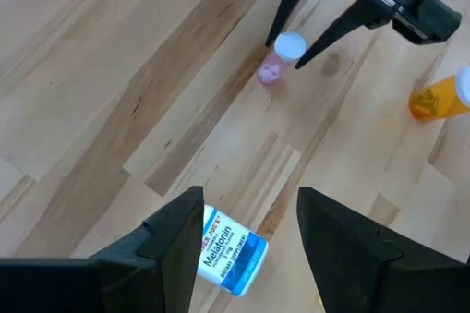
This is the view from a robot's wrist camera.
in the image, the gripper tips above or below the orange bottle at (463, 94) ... below
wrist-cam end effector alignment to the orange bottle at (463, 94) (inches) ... 8.6 to the right; 0.3 up
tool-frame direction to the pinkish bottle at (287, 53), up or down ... up
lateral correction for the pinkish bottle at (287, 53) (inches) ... 1.5 to the right
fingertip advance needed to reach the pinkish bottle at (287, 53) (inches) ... 6.5
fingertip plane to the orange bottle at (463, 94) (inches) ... 7.6
